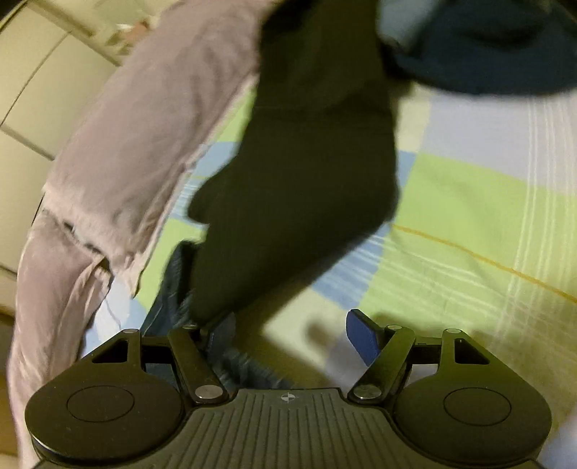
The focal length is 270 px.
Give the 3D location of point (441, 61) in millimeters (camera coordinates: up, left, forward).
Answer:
(166, -135, 160)

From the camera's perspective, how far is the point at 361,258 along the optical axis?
0.658 feet

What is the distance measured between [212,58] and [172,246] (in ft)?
1.268

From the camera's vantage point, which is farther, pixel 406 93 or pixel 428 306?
pixel 406 93

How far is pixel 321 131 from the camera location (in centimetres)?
22.5

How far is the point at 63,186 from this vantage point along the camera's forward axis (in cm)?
46.1

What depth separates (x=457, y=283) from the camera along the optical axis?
0.495 ft

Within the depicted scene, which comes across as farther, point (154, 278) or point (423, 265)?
point (154, 278)

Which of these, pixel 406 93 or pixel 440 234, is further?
pixel 406 93

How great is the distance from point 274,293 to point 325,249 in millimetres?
64

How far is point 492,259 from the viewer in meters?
0.141

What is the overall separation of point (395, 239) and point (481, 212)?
0.070 meters

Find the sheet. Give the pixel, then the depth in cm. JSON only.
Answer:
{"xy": [468, 216], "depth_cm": 15.9}

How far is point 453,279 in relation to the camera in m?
0.153

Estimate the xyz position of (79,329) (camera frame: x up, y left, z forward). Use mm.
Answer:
(-171, 465, 468)

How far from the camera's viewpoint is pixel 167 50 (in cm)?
43.7

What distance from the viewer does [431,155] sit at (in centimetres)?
19.1

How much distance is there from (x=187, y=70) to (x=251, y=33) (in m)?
0.154
